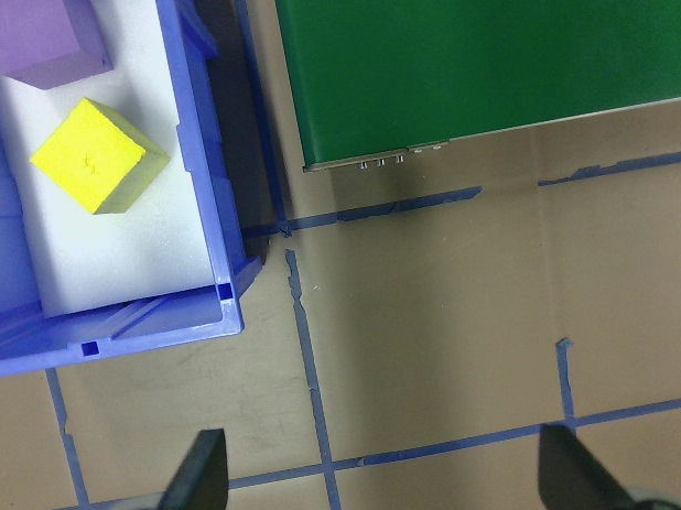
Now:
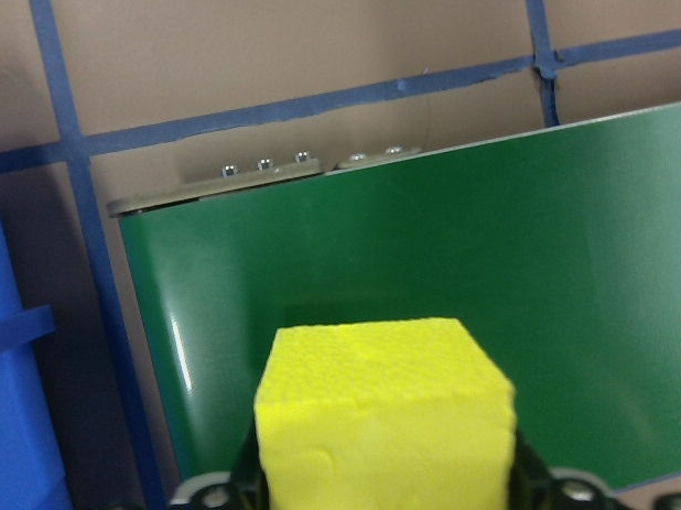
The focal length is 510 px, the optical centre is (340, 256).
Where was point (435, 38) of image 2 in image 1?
out of view
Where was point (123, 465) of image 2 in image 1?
[253, 142]
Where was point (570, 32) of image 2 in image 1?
out of view
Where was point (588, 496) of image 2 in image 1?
on the gripper
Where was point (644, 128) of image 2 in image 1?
out of view
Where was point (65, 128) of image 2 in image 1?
out of view
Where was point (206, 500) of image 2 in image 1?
on the gripper
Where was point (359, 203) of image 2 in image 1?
out of view
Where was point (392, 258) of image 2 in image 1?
out of view
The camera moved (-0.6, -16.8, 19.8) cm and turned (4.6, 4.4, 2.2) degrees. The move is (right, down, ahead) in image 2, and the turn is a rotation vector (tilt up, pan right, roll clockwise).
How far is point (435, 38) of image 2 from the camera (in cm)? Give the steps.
Same point in image 1: out of view, so can't triangulate
Depth by eye: about 25.9 cm
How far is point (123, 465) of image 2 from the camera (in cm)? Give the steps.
Same point in image 1: (253, 142)
Lens distortion: small
Corrected for the turn = (253, 142) rotated by (-4.6, -4.4, -2.2) degrees = (210, 187)
Parallax in y = 187 - 465 = -278 px
Pixels from centre = 187 - 256 = -69 px
Depth = (focal length * move down - pixels from centre * move ahead) / parallax = (510 * (-16.8) - (-69) * 19.8) / (-278) = (-8568 - (-1366.2)) / (-278) = -7201.8 / (-278) = 25.9 cm
